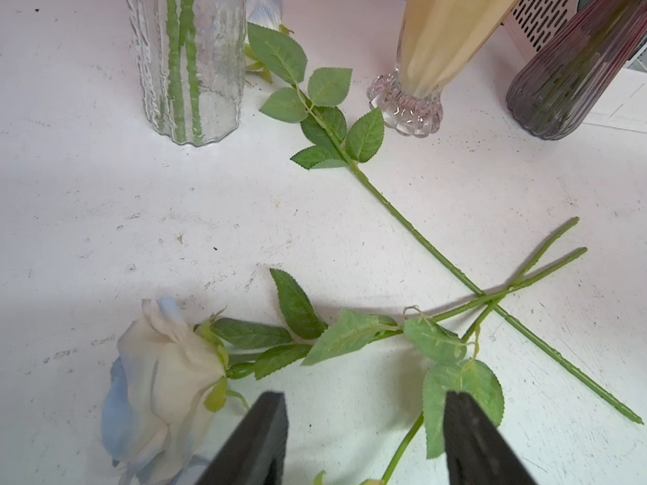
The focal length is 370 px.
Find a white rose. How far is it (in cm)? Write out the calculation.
Location: (167, 371)
Endpoints: (111, 384), (214, 411)
Apparent span = sqrt((214 - 111)**2 + (411 - 384)**2) = 106 px
Real span ~ 4.6 cm
Distance from the camera = focal length * real span / apparent span = 370 * 4.6 / 106 = 16.1 cm
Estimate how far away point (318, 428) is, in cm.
22.8
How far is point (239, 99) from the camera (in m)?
0.32
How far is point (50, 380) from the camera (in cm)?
20.0
